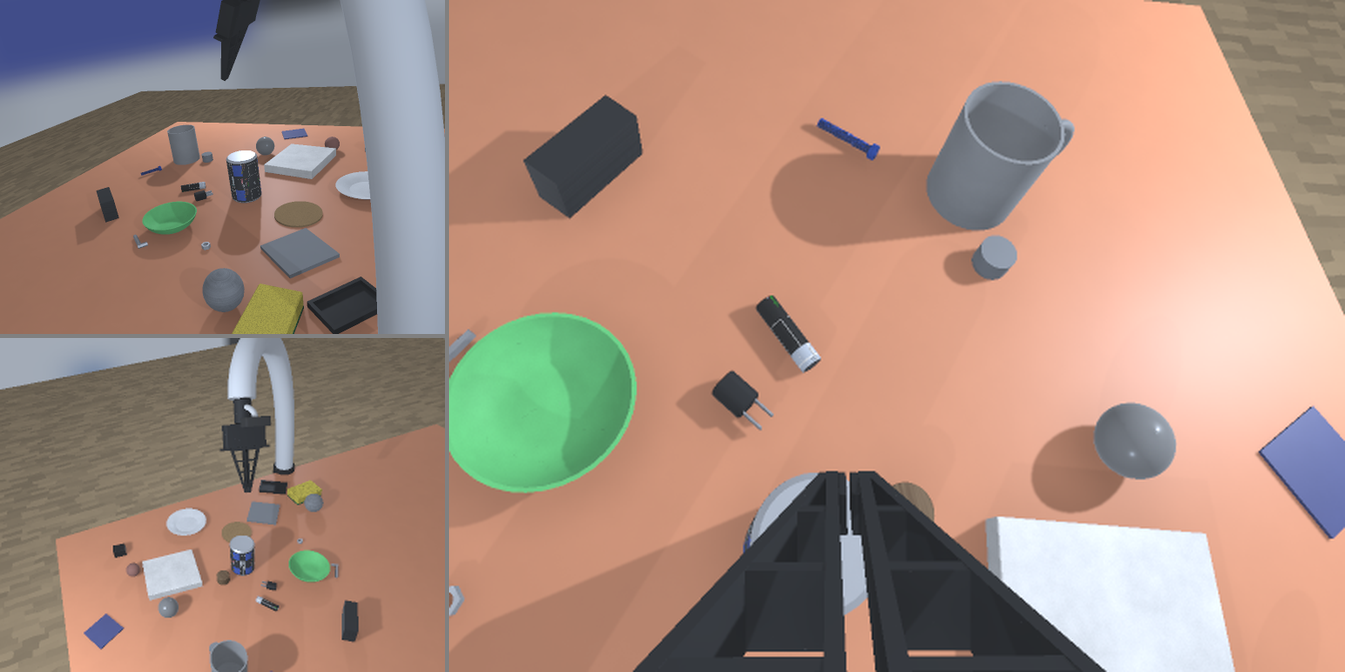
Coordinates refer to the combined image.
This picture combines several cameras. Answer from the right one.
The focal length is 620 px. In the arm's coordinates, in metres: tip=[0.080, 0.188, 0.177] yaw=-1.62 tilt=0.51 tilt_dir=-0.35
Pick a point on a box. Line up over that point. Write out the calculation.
Box: at (1117, 592)
Going straight down, the gripper lands at: (781, 538)
Gap right in the picture ≈ 0.242 m
Gap up in the picture ≈ -0.027 m
Picture right, in the arm's axes = (cos(yaw), sin(yaw)) = (cos(-1.62), sin(-1.62)) = (-0.049, -0.999)
Picture up, in the arm's axes = (-sin(yaw), cos(yaw)) = (0.999, -0.049)
Move = gap right × picture right + gap up × picture up = 0.242 × (-0.049, -0.999) + (-0.027) × (0.999, -0.049) = (-0.039, -0.240) m
New position = tip + move = (0.080, 0.188) + (-0.039, -0.240) = (0.041, -0.052) m
Length of the move = √((-0.039)² + (-0.240)²) = 0.243 m
Lined up before moving (within 0.02 m)? 0.243 ≥ 0.02, so no
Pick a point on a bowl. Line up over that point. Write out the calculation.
Bowl: at (539, 403)
Going straight down, the gripper lands at: (781, 538)
Gap right in the picture ≈ -0.168 m
Gap up in the picture ≈ 0.094 m
Picture right, in the arm's axes = (cos(yaw), sin(yaw)) = (cos(-1.62), sin(-1.62)) = (-0.049, -0.999)
Picture up, in the arm's axes = (-sin(yaw), cos(yaw)) = (0.999, -0.049)
Move = gap right × picture right + gap up × picture up = -0.168 × (-0.049, -0.999) + 0.094 × (0.999, -0.049) = (0.102, 0.163) m
New position = tip + move = (0.080, 0.188) + (0.102, 0.163) = (0.182, 0.351) m
Length of the move = √(0.102² + 0.163²) = 0.192 m
Lined up before moving (within 0.02 m)? 0.192 ≥ 0.02, so no
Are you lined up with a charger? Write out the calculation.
Charger: at (737, 396)
Going straight down, the gripper lands at: (781, 538)
Gap right in the picture ≈ -0.028 m
Gap up in the picture ≈ 0.101 m
Picture right, in the arm's axes = (cos(yaw), sin(yaw)) = (cos(-1.62), sin(-1.62)) = (-0.049, -0.999)
Picture up, in the arm's axes = (-sin(yaw), cos(yaw)) = (0.999, -0.049)
Move = gap right × picture right + gap up × picture up = -0.028 × (-0.049, -0.999) + 0.101 × (0.999, -0.049) = (0.102, 0.023) m
New position = tip + move = (0.080, 0.188) + (0.102, 0.023) = (0.182, 0.211) m
Length of the move = √(0.102² + 0.023²) = 0.105 m
Lined up (within 0.02 m)? 0.105 ≥ 0.02, so no
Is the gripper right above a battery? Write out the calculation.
Battery: at (788, 333)
Going straight down, the gripper lands at: (781, 538)
Gap right in the picture ≈ 0.009 m
Gap up in the picture ≈ 0.152 m
Picture right, in the arm's axes = (cos(yaw), sin(yaw)) = (cos(-1.62), sin(-1.62)) = (-0.049, -0.999)
Picture up, in the arm's axes = (-sin(yaw), cos(yaw)) = (0.999, -0.049)
Move = gap right × picture right + gap up × picture up = 0.009 × (-0.049, -0.999) + 0.152 × (0.999, -0.049) = (0.151, -0.016) m
New position = tip + move = (0.080, 0.188) + (0.151, -0.016) = (0.231, 0.172) m
Length of the move = √(0.151² + (-0.016)²) = 0.152 m
Lined up (within 0.02 m)? 0.152 ≥ 0.02, so no
